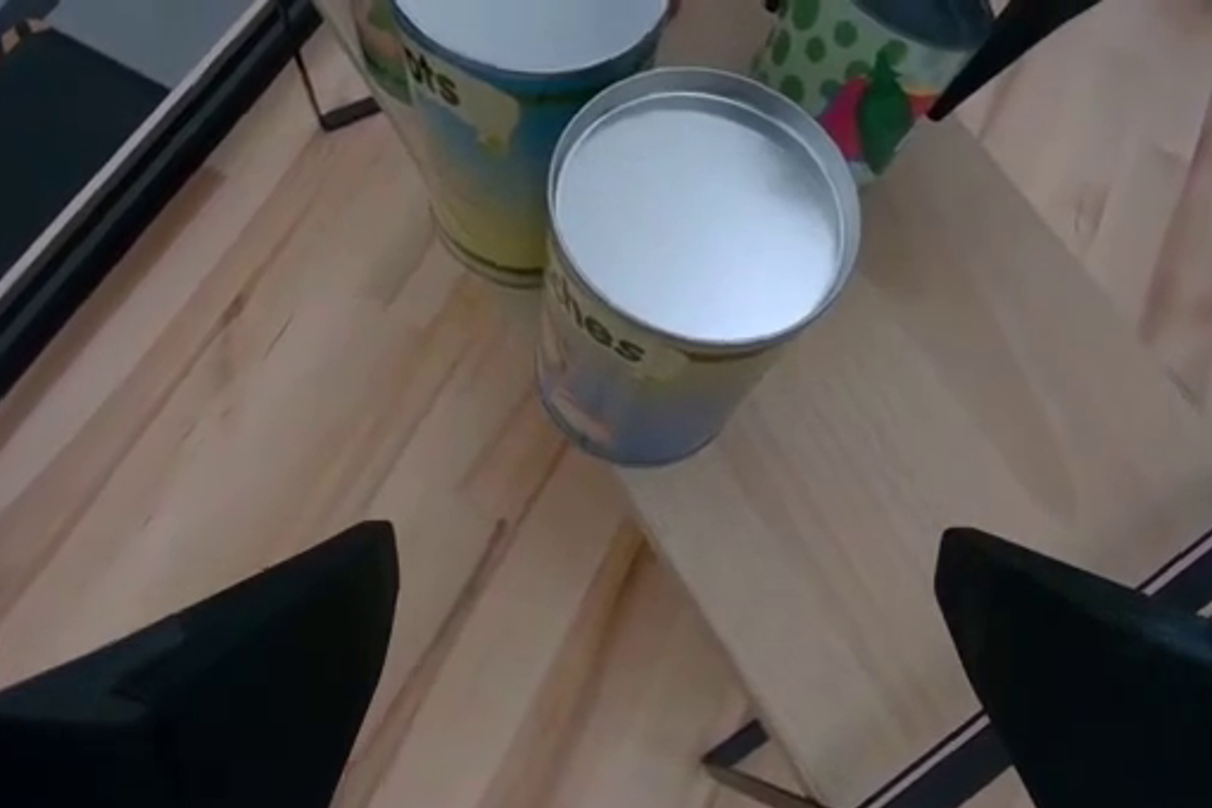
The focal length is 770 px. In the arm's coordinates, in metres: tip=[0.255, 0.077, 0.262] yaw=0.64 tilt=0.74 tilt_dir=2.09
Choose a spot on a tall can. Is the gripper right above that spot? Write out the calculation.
Tall can: pixel (512, 60)
Going straight down, the gripper lands at: (576, 690)
Gap right in the picture ~ -0.030 m
Gap up in the picture ~ 0.118 m
Picture right, in the arm's axes = (cos(yaw), sin(yaw)) = (cos(0.64), sin(0.64)) = (0.802, 0.597)
Picture up, in the arm's axes = (-sin(yaw), cos(yaw)) = (-0.597, 0.802)
Move = gap right * picture right + gap up * picture up = -0.030 * (0.802, 0.597) + 0.118 * (-0.597, 0.802) = (-0.095, 0.077) m
New position = tip + move = (0.255, 0.077) + (-0.095, 0.077) = (0.160, 0.154) m
Length of the move = sqrt((-0.095)**2 + 0.077**2) = 0.122 m
Lined up (within 0.02 m)? 0.122 >= 0.02, so no
